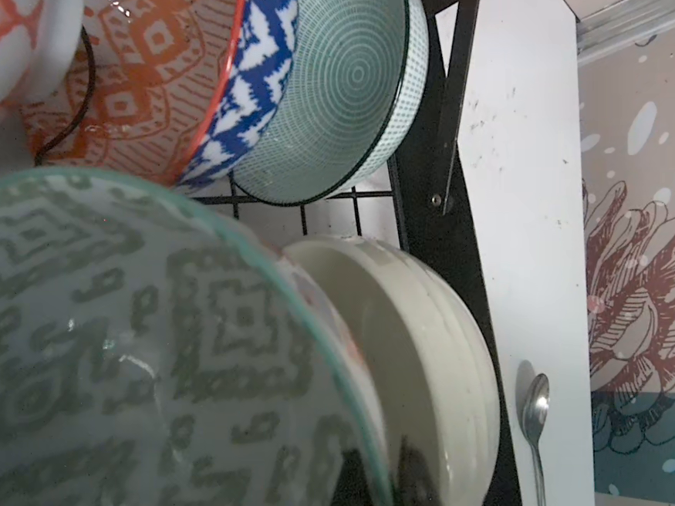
Operator: For this image, determine the depth of the plain white bowl at (437, 364).
Robot: ~0.150 m
Operator: For this image, determine the depth of the spot at (522, 236).
Robot: ~0.431 m
Operator: For this image, determine the depth of the spot at (177, 432).
Robot: ~0.151 m
Operator: For this image, determine the depth of the green-patterned bowl at (96, 404).
Robot: ~0.150 m
Operator: For this image, determine the depth of the spot at (408, 456).
Robot: ~0.094 m
Operator: For this image, determine the depth of the spot at (222, 455).
Robot: ~0.147 m
Operator: Which has the lower depth value, the spot at (636, 462) or the spot at (140, 428)?
Robot: The spot at (140, 428)
Operator: Estimate, in the real 3D scene, the distance from the green-patterned bowl at (96, 404) to the plain white bowl at (437, 364).
Robot: ~0.091 m
